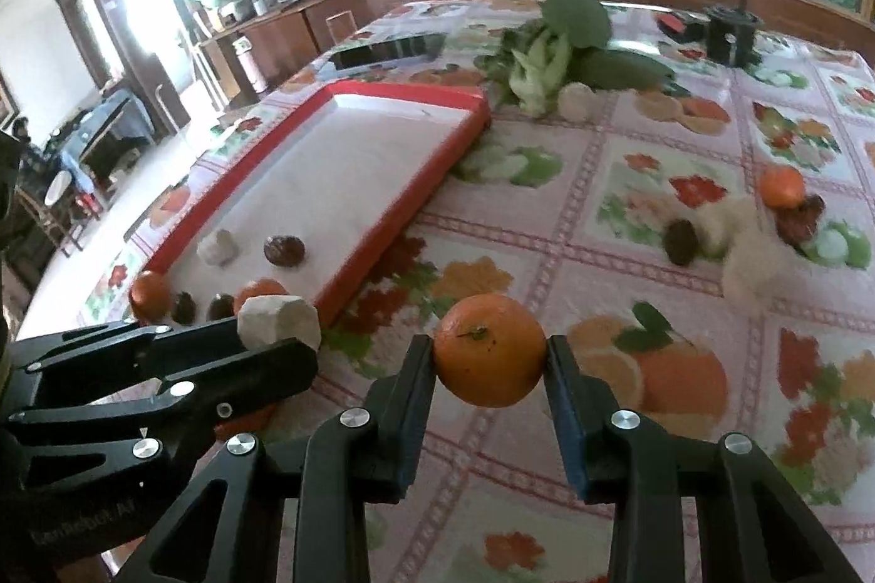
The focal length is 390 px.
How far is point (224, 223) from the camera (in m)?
0.290
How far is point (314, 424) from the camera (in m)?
0.172
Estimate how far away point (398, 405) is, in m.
0.084
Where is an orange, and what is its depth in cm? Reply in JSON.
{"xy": [488, 342], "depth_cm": 10.4}
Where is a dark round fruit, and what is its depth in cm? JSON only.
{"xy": [286, 251], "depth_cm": 23.1}
